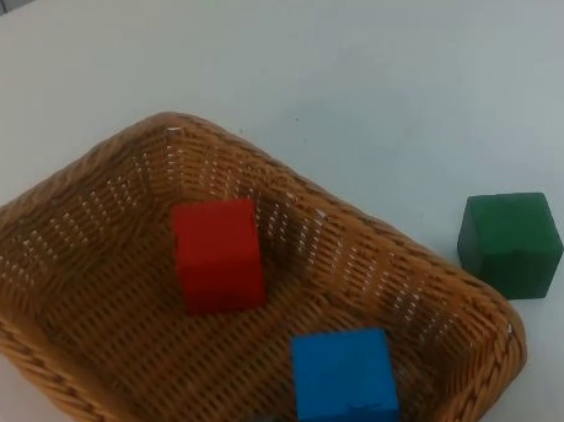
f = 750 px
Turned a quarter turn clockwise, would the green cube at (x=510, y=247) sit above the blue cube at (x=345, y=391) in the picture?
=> no
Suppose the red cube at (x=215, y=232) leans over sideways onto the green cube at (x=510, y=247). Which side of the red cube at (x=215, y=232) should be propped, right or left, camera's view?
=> right
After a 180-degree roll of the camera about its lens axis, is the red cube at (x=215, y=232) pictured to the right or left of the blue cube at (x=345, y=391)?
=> right
